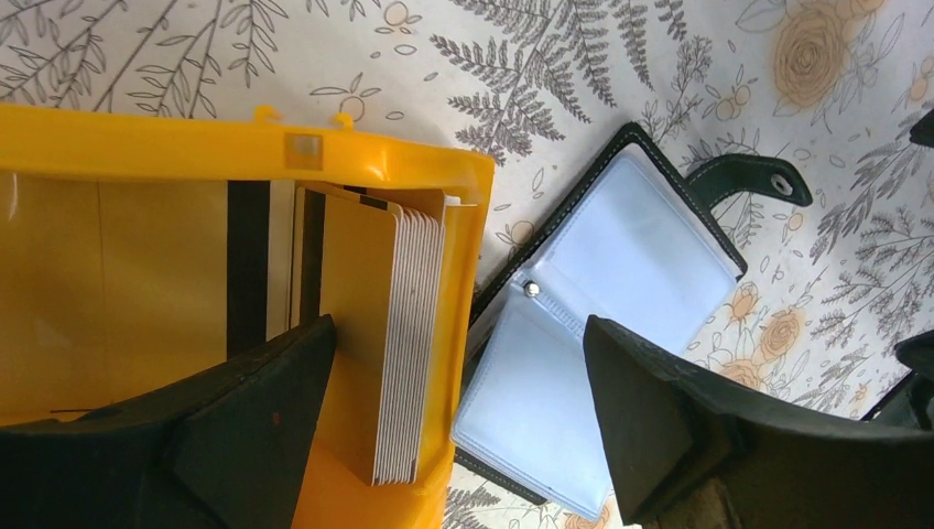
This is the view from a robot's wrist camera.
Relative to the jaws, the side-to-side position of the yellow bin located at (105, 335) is 0.117 meters left.
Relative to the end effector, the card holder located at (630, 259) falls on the right.
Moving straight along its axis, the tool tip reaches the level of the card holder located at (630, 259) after 0.051 meters.
